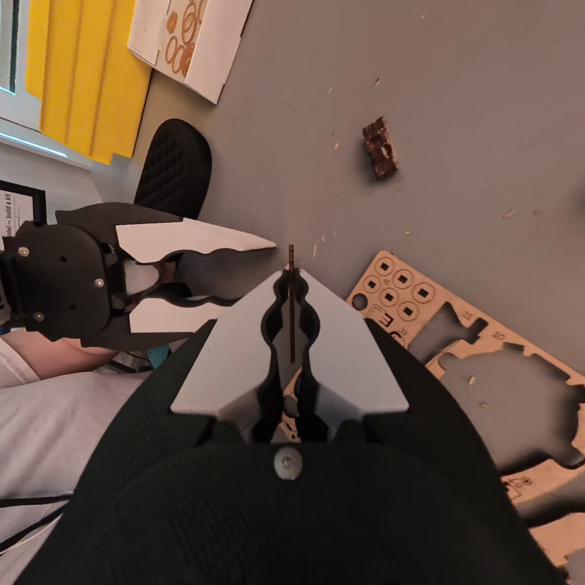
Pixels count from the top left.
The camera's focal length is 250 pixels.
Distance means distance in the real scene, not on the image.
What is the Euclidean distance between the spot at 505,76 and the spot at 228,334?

16.3 cm.

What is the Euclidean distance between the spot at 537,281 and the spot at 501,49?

10.5 cm.

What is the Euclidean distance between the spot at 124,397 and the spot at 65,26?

42.4 cm.

